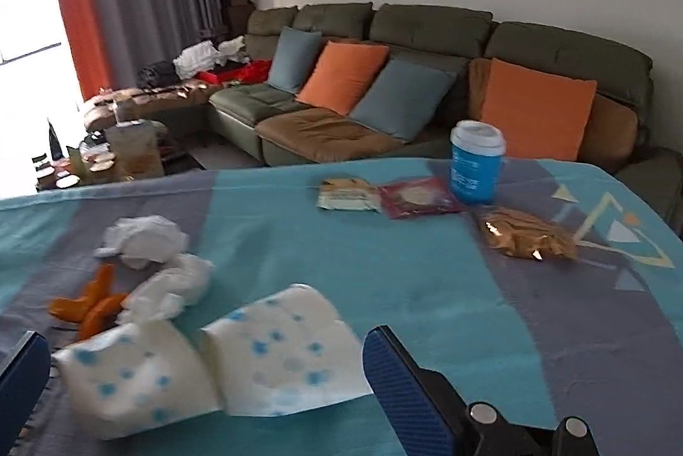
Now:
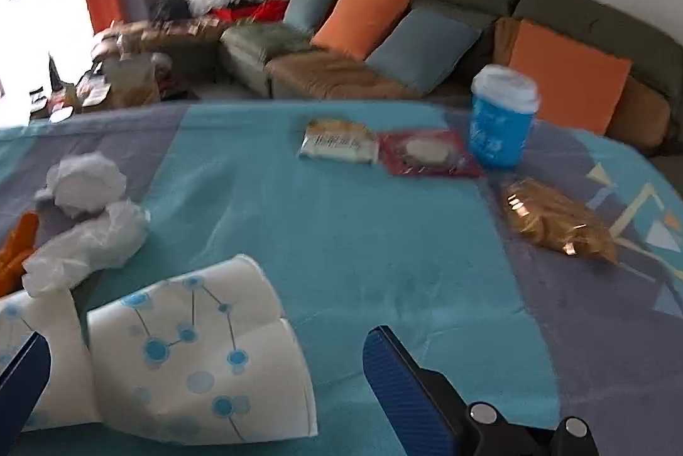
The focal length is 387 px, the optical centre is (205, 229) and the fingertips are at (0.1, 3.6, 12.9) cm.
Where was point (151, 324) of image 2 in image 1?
[253, 332]
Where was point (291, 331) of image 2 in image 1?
[347, 327]
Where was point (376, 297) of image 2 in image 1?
[395, 304]
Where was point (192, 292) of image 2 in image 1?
[273, 310]
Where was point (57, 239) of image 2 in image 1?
[149, 283]
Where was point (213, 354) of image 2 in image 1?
[299, 346]
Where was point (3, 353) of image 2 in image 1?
[124, 370]
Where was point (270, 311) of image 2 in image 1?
[330, 317]
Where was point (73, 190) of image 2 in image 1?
[142, 245]
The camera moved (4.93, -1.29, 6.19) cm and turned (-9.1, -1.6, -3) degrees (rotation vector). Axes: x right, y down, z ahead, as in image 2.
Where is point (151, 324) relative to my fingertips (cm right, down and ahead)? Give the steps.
In image 1: (253, 332)
Lens distortion: small
With the camera's turn undone = (253, 332) rotated by (9.1, 1.6, 3) degrees = (259, 271)
Disparity in x = 259 − 151 = 108 px
Pixels from centre = 259 − 205 = 54 px
Depth = (focal length × move right − pixels from centre × move ahead) ÷ disparity = (387 × 4.93 − 54 × 6.19) ÷ 108 = (1907.91 − 334.26) ÷ 108 = 1573.65 ÷ 108 = 14.6 cm
Right of the camera = (x − centre x) × depth ÷ focal length = (151 − 205) × 14.6 ÷ 387 = -2.0 cm
Down from the camera = (y − centre y) × depth ÷ focal length = (324 − 229) × 14.6 ÷ 387 = 3.6 cm
From the fingertips = (right, down, depth) − fingertips = (-2.0, 3.6, 14.6) − (0.1, 3.6, 12.9) = (-2.1, 0.0, 1.7) cm
Between the fingers? no
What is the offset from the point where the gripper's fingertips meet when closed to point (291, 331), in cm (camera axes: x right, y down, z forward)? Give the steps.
In image 1: (347, 327)
Lens distortion: too large to triangulate
Depth ≈ 14.2 cm
Right of the camera ≈ 3.3 cm
Down from the camera ≈ 3.9 cm
From the fingertips = (right, down, depth) − fingertips = (3.3, 3.9, 14.2) − (0.1, 3.6, 12.9) = (3.2, 0.3, 1.3) cm
Between the fingers? maybe
